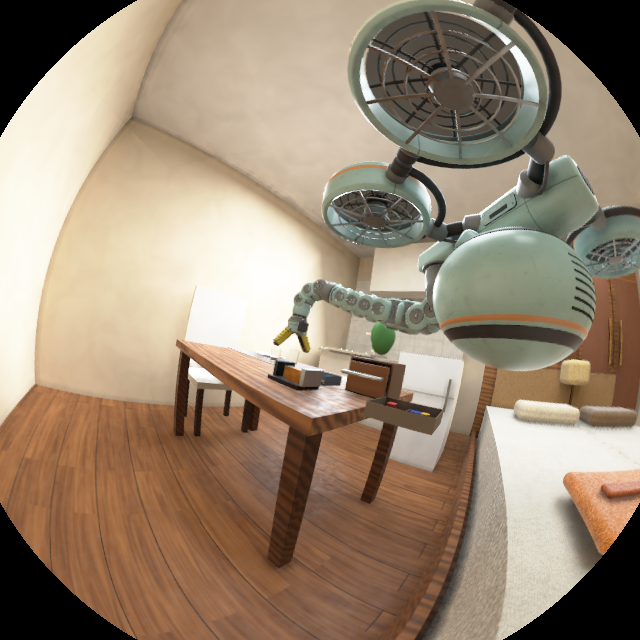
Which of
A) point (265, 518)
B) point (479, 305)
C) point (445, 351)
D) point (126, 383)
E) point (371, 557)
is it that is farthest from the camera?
point (445, 351)

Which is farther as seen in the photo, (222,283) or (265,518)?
(222,283)

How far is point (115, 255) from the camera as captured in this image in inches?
51.01

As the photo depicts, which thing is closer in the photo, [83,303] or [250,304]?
[83,303]

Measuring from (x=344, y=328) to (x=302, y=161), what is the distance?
2.756 meters

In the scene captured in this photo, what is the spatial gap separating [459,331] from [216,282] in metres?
2.272

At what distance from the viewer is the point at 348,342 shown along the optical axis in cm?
382.0

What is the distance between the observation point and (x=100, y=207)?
107.9 cm

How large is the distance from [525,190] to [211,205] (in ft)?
8.216

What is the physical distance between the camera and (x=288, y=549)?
49.2 cm

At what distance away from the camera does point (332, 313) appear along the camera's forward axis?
360.9 cm

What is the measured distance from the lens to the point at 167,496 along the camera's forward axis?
0.659 m

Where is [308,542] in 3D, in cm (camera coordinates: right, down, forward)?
(-5.2, 100.0, 63.9)

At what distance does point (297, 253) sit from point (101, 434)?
9.636 feet

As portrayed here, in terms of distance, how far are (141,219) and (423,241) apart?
3568 mm

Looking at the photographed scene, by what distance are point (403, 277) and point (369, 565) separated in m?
3.109

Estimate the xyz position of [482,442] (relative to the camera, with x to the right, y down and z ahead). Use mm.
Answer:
(1199, 904, 1153)

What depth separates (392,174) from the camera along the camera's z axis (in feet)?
0.986

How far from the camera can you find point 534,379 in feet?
4.469

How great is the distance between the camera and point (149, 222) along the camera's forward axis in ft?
4.899

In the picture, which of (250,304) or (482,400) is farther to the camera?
(250,304)

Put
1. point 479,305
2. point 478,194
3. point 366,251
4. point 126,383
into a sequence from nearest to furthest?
point 479,305, point 126,383, point 478,194, point 366,251

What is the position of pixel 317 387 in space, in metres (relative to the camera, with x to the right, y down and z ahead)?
(-0.010, 0.262, 0.834)
